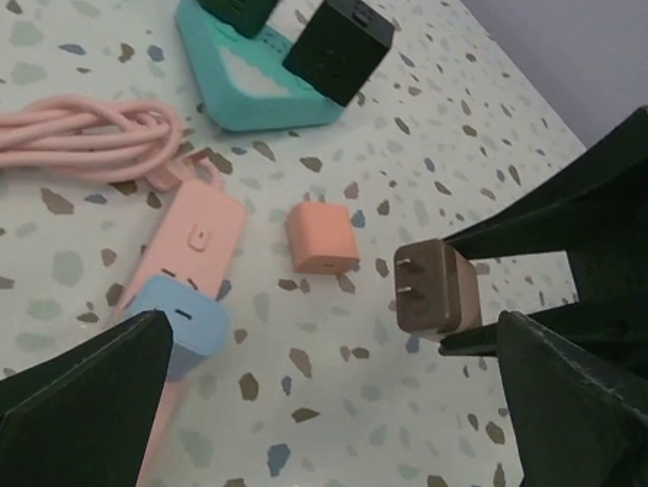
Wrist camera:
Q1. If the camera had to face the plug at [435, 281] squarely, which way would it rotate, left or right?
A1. right

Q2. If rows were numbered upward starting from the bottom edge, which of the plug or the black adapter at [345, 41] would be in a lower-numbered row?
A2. the plug

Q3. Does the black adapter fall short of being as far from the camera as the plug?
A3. no

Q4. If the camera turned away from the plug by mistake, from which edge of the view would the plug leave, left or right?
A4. right

